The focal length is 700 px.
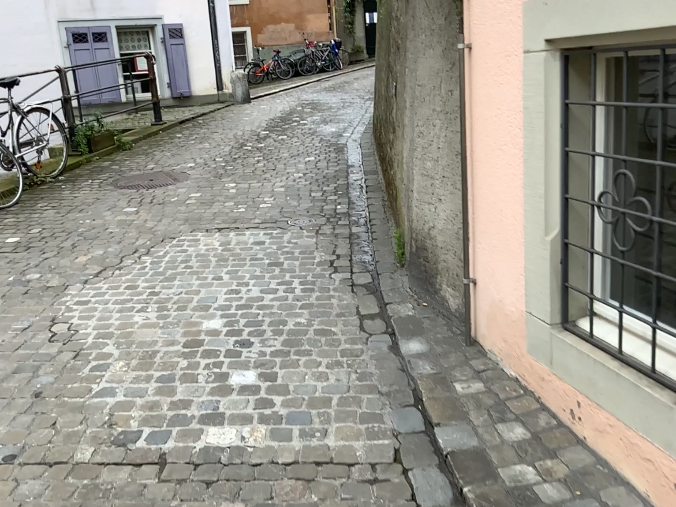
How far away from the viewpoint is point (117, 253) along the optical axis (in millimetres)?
4565

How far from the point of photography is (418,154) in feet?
12.3

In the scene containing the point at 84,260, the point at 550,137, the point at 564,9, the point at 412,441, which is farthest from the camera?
the point at 84,260

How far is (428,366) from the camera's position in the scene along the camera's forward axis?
2906 mm

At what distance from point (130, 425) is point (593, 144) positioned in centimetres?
189

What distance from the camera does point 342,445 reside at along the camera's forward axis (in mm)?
2450

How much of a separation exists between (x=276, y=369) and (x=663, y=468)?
153cm

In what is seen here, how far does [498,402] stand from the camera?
2.60 metres

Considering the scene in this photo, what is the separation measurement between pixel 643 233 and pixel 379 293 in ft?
5.30

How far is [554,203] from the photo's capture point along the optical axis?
7.56 feet

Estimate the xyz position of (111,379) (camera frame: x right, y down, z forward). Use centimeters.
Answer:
(-95, 53, 293)

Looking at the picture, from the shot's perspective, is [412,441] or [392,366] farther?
[392,366]

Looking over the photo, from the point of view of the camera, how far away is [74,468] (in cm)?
235

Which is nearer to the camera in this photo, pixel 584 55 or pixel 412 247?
pixel 584 55

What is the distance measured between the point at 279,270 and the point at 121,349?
3.90 feet

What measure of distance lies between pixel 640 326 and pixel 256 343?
1645 mm

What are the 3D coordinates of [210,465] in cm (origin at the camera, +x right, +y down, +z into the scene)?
(-43, 71, 237)

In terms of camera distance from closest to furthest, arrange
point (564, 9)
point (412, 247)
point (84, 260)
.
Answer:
point (564, 9), point (412, 247), point (84, 260)

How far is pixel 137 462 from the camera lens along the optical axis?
2.38 m

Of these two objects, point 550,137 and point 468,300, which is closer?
point 550,137

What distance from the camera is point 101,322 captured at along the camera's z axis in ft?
11.4

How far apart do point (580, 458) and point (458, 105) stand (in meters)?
1.61

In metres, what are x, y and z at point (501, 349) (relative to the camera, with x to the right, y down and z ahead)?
(0.64, 0.38, 2.83)
